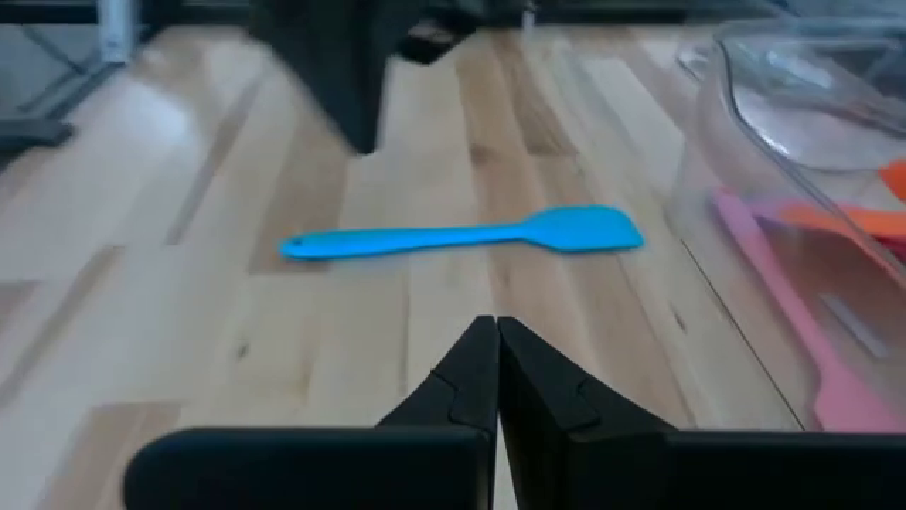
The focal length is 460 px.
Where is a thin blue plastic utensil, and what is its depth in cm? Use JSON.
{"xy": [576, 227], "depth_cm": 28.2}
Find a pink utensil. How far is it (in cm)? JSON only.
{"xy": [851, 408], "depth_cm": 20.1}
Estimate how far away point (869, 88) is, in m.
0.284
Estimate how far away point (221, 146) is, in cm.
34.6
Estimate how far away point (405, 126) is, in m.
0.372
